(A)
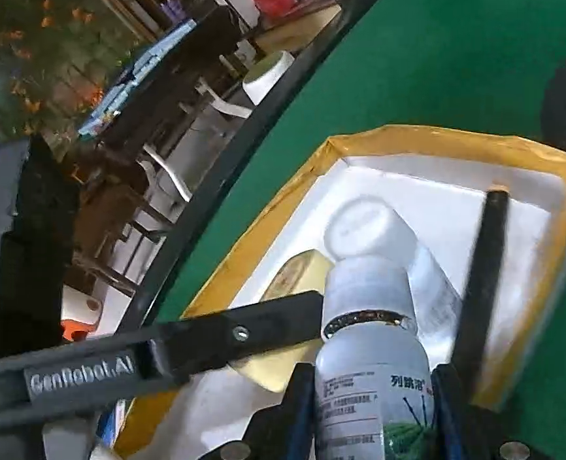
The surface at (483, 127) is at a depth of 24.0 centimeters.
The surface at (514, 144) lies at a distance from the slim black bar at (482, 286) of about 7.0 centimeters.
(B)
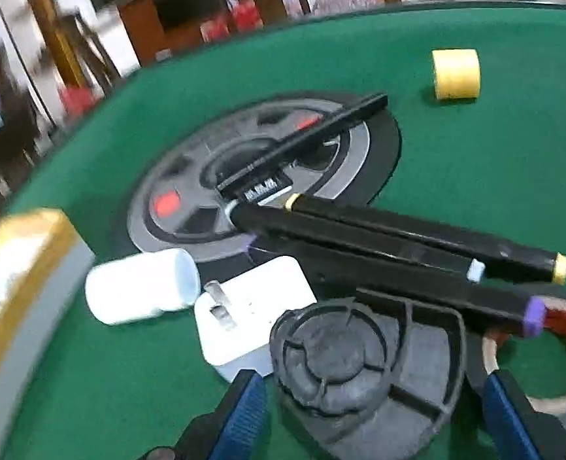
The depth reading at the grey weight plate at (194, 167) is 32.1 centimeters.
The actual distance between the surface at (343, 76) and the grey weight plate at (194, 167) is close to 17.0 centimeters.
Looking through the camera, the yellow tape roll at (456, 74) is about 25.8 centimeters away.
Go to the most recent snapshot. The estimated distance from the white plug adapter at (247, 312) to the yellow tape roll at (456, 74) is 22.4 centimeters.
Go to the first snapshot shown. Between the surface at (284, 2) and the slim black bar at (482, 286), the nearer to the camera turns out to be the slim black bar at (482, 286).
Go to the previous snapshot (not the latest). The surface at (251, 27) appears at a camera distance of 273.2 centimeters.
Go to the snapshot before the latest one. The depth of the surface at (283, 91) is 46.1 centimeters.
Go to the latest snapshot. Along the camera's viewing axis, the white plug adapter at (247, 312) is 15.9 centimeters out.
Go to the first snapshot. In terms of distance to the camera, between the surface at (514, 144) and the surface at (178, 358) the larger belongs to the surface at (514, 144).
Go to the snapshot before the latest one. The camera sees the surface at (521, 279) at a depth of 16.2 centimeters.
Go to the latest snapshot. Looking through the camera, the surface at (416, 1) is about 53.8 centimeters away.
